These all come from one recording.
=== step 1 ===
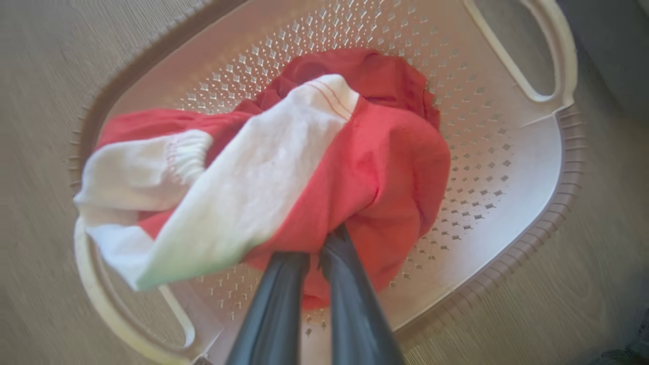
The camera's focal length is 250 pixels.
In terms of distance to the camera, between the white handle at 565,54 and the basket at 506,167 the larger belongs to the basket.
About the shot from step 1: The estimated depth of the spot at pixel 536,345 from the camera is 30.3 cm.
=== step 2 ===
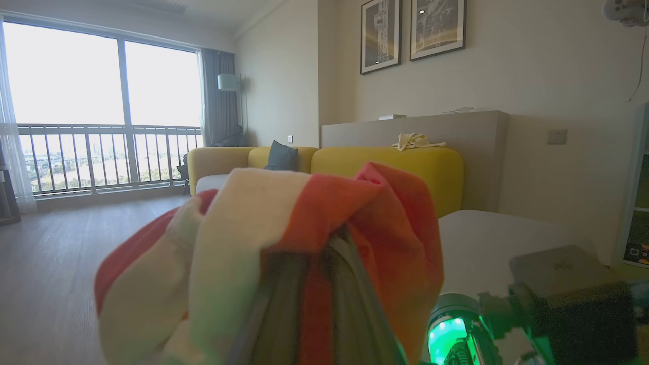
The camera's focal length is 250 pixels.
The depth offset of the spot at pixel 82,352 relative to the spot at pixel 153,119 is -223.5 cm.
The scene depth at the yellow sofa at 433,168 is 128.8 cm.
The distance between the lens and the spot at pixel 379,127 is 180.6 cm.
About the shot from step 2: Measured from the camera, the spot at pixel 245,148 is 273.1 cm away.
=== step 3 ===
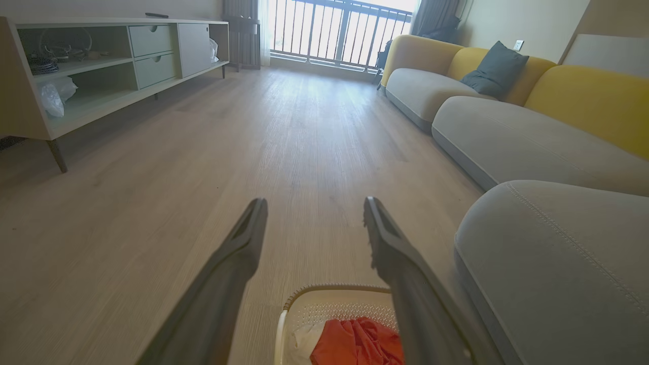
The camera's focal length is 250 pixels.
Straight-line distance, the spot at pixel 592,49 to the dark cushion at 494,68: 54.7 cm.
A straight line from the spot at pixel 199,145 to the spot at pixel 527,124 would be 150.4 cm long.
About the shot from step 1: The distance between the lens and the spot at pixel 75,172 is 14.3 cm.
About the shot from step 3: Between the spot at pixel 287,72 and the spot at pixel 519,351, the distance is 317.6 cm.
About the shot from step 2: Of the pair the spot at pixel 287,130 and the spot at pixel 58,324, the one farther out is the spot at pixel 287,130.
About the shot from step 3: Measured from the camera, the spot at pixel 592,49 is 142.6 cm away.
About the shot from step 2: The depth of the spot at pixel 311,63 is 236.1 cm.
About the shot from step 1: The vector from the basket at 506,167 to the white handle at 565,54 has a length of 8.8 cm.
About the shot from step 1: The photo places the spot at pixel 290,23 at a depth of 18.9 cm.
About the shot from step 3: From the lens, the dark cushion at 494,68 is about 167.6 cm away.
